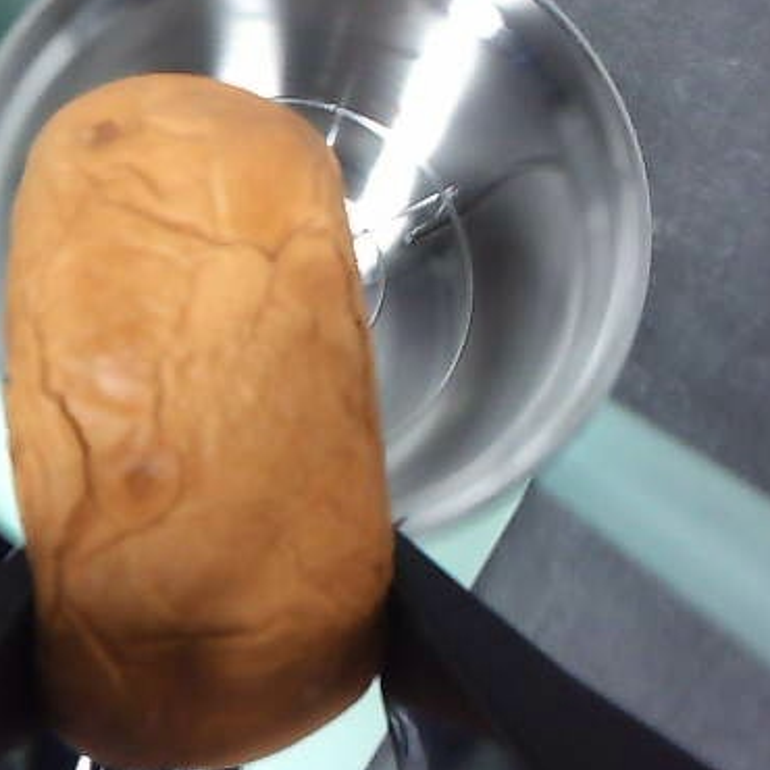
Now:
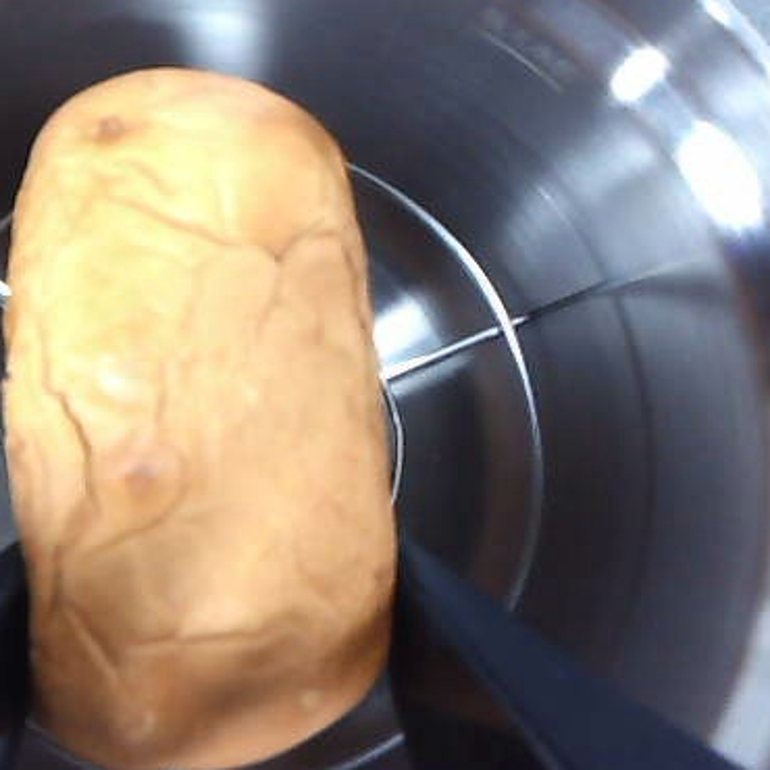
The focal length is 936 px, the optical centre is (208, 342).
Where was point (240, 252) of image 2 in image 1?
moved
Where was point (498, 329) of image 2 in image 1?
[444, 207]
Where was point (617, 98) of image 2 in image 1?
[479, 45]
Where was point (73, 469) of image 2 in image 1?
moved
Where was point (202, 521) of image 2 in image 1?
moved
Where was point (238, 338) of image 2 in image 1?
moved
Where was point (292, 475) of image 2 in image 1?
moved
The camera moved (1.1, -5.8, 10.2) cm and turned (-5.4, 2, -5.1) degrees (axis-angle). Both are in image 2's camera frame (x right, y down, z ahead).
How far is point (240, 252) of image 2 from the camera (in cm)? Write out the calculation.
In image 1: it moved, so can't triangulate
Depth ≈ 9.7 cm
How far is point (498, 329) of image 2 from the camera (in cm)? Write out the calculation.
In image 1: (444, 207)
Lens distortion: small
Without the rotation = (444, 207) rotated by (5.4, -2, 5.1) degrees = (428, 138)
Disparity in y = 138 − 329 = -191 px
Pixels from centre = 138 − 342 = -204 px
Depth = (focal length × move down − pixels from centre × move ahead) ÷ disparity = (936 × (-5.8) − (-204) × 10.2) ÷ (-191) = (-5428.8 − (-2080.8)) ÷ (-191) = -3348 ÷ (-191) = 17.5 cm
